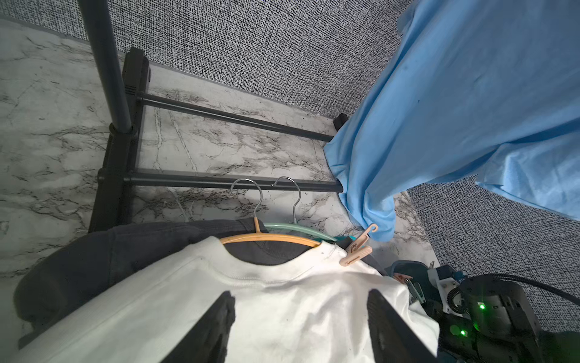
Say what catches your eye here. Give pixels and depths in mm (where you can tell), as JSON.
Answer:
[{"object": "orange hanger", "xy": [269, 237]}, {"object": "teal hanger", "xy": [298, 227]}, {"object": "dark garment", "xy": [94, 258], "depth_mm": 168}, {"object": "white t-shirt", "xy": [282, 315], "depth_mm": 222}]

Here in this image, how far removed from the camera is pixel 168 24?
0.428 metres

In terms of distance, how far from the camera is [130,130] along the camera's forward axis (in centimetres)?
31.5

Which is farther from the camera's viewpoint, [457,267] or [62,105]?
[457,267]

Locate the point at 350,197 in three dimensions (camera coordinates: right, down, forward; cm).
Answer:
(13.6, 3.0, 50.8)

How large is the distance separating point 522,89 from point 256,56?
0.506m

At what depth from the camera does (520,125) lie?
10.03 inches

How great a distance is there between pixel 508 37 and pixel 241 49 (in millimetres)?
493

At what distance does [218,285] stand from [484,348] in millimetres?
389

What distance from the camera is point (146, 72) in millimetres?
388

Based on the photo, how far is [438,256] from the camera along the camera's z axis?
704 mm

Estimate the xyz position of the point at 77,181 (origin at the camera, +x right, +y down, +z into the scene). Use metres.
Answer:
(-0.307, -0.004, 0.284)

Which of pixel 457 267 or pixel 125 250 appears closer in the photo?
pixel 125 250

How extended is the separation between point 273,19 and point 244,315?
1.767 feet

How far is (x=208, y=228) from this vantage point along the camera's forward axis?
0.750ft

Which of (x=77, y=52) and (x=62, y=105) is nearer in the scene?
(x=62, y=105)

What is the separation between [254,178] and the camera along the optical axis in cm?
43.3

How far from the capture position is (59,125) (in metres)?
0.302
